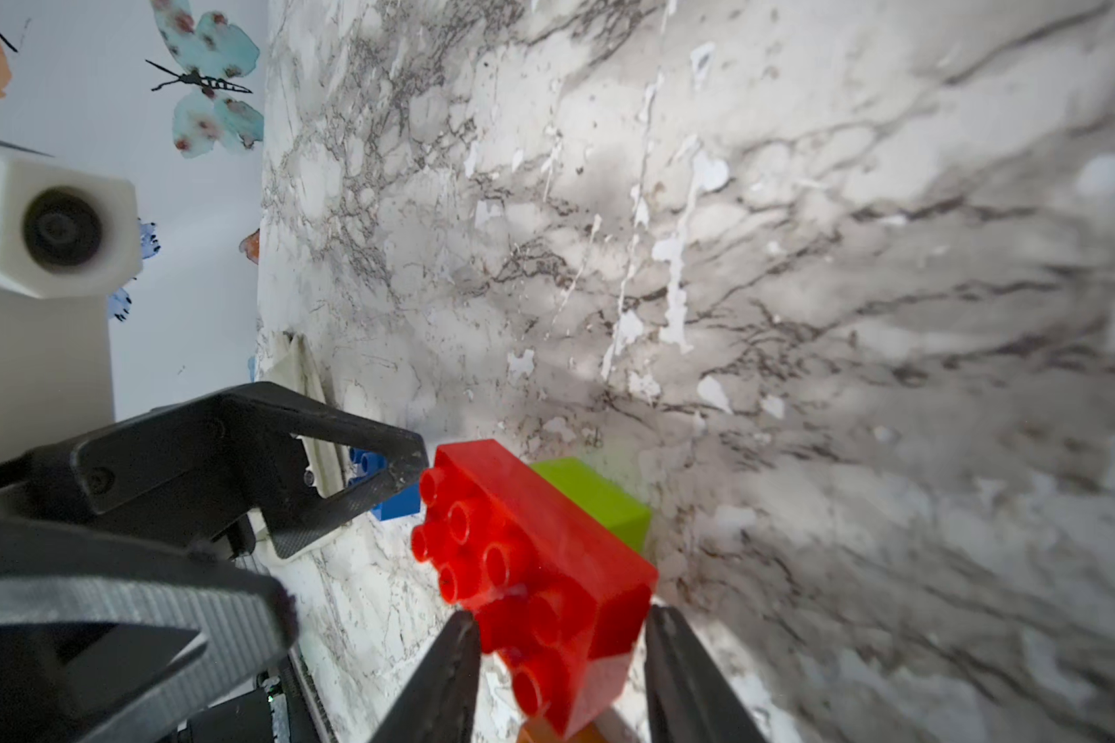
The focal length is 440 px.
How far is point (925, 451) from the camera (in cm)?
7.5
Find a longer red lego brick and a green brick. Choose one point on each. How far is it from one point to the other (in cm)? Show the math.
Longer red lego brick: at (552, 583), depth ≈ 8.3 cm
Green brick: at (622, 515), depth ≈ 11.0 cm
Difference across the image ≈ 1.8 cm
Depth difference = 11.0 - 8.3 = 2.7 cm
Straight-line distance = sqrt(difference across the image^2 + depth difference^2) = sqrt(1.8^2 + 2.7^2) = 3.2 cm
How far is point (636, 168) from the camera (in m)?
0.118
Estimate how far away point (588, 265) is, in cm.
13.1
